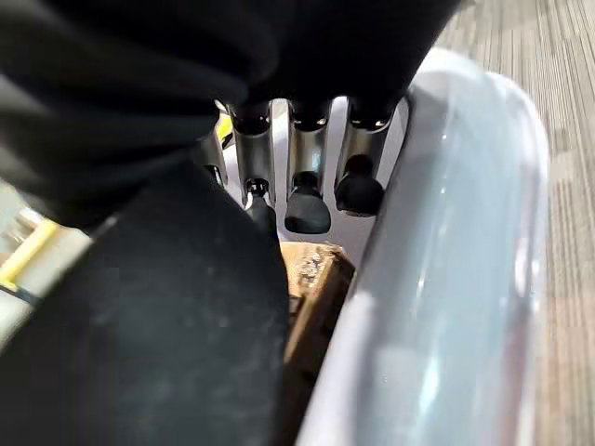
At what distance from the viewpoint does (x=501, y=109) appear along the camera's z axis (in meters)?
0.111

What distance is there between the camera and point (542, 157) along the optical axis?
10.3cm

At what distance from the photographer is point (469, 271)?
81 mm

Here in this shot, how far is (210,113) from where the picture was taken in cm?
5.9

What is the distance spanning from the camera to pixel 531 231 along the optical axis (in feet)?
0.301

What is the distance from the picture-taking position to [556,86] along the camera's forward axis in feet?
1.588

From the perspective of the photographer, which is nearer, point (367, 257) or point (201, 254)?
point (201, 254)

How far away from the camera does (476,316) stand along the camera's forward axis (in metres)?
0.077

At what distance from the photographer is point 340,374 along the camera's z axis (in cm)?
7.4

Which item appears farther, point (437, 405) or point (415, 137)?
point (415, 137)

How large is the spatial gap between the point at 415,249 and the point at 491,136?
0.055 meters

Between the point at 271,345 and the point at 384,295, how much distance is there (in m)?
0.037

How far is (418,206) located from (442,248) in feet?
0.050

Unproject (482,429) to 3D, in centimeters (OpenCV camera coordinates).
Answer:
(4.8, 4.7, 7.1)

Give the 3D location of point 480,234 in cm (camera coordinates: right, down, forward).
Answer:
(5.8, -0.1, 8.6)

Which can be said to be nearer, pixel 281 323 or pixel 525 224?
pixel 281 323

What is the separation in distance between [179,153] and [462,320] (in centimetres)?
7.9
